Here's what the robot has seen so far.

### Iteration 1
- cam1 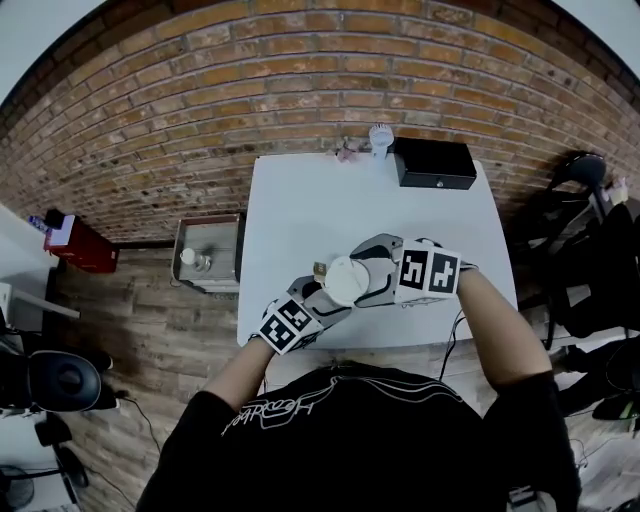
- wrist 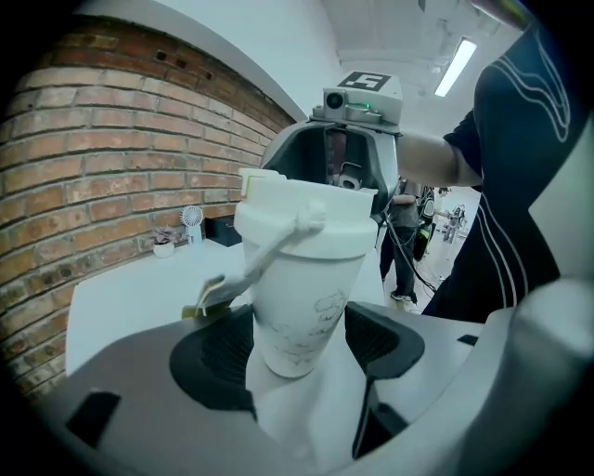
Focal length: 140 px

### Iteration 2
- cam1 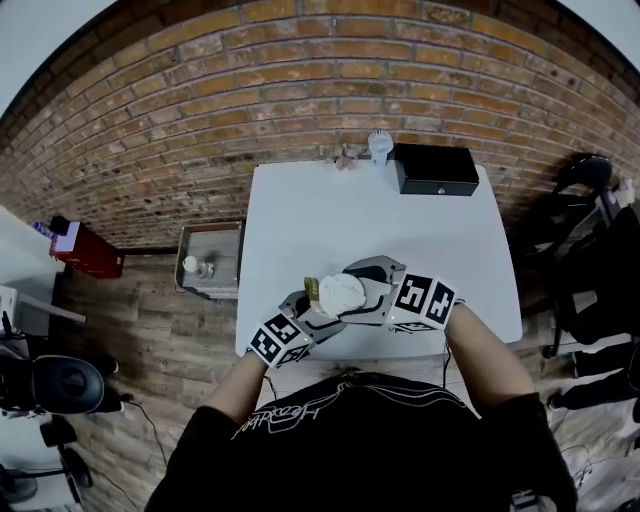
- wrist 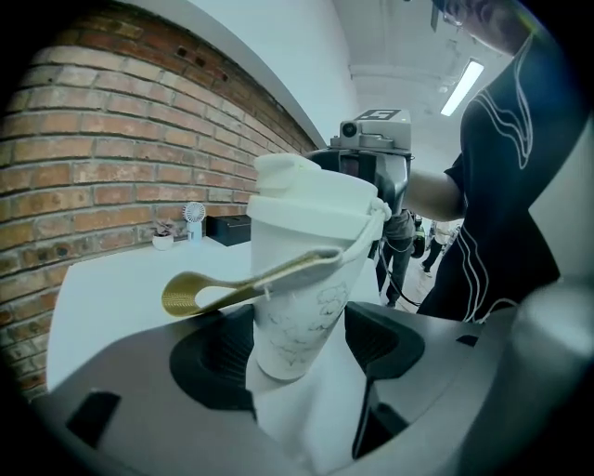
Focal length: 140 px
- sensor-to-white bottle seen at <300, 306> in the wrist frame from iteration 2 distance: 6.3 centimeters.
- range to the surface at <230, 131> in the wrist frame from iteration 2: 44.2 centimeters.
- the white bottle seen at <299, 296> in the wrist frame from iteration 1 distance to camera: 5.7 centimeters.
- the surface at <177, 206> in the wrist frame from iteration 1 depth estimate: 36.4 centimeters.
